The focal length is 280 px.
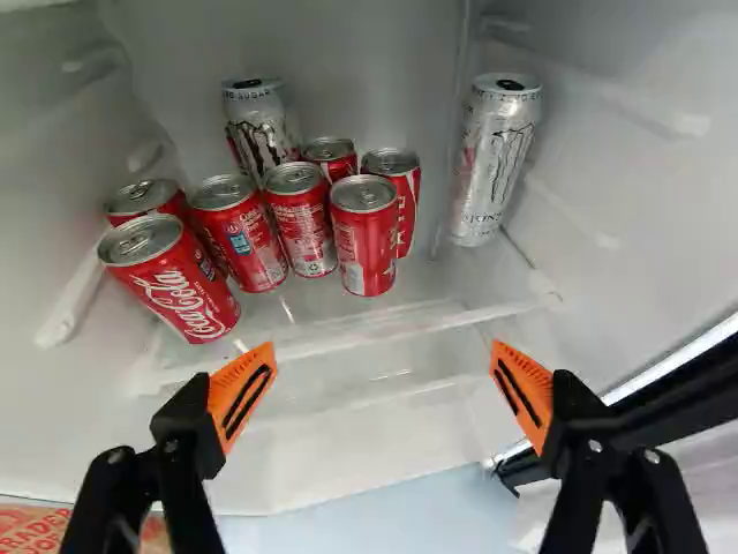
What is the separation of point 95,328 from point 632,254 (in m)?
0.400

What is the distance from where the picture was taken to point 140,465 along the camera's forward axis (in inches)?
3.99

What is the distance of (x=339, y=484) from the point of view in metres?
0.485

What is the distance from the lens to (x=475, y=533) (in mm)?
431

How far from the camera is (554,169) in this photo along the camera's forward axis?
0.806ft

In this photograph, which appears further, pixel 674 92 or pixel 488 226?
pixel 488 226

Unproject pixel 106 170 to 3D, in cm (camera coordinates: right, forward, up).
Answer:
(-23.8, 23.2, 10.2)

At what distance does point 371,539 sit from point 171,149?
2.059 feet

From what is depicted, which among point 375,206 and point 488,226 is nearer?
point 375,206

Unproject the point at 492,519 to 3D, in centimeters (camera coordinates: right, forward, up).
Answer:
(18.4, 44.2, -38.0)

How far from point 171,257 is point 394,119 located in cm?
32.3

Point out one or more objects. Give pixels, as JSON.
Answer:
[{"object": "shelf", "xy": [347, 332]}]

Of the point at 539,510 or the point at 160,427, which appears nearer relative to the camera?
the point at 160,427

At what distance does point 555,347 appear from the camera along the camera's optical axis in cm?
29.3

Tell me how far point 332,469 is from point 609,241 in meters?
0.536

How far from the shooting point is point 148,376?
229 millimetres

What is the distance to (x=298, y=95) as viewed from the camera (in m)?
0.333

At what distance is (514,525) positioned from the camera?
0.435 meters
